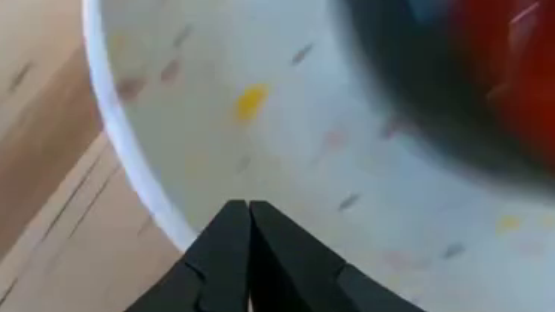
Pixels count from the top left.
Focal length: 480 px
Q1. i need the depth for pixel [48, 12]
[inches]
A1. 4.8 inches.

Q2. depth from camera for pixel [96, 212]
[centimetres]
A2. 12.5 centimetres.

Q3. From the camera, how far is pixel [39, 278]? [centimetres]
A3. 11.9 centimetres.

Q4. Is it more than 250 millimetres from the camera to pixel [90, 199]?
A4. No.

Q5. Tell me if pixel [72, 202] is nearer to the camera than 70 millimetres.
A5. No.

